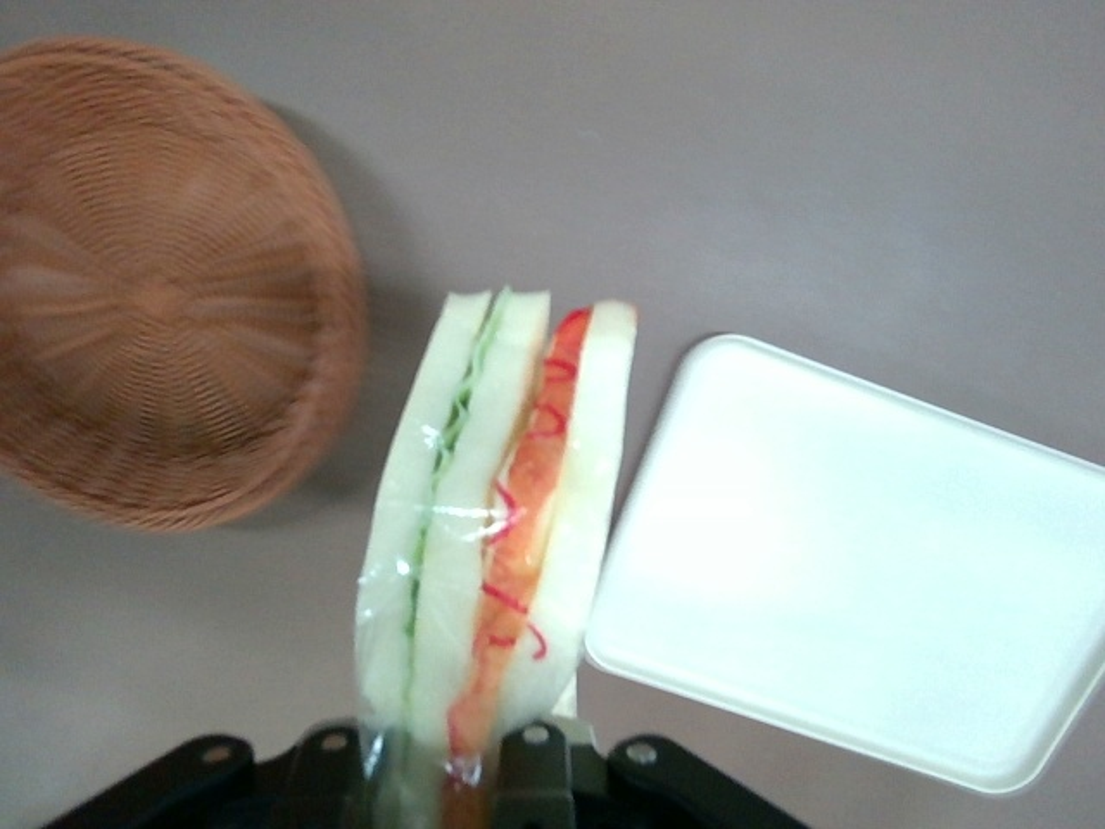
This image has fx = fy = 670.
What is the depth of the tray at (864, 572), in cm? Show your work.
Physical size ≈ 26.9 cm
Edge pixels: (814, 739), (926, 404)
Apparent size = √((926 - 814)² + (739 - 404)²) = 353 px
Depth = focal length × physical size / apparent size = 670 × 26.9 / 353 = 51.1 cm
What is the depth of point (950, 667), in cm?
49.8
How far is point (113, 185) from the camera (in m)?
0.427
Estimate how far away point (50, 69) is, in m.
0.375
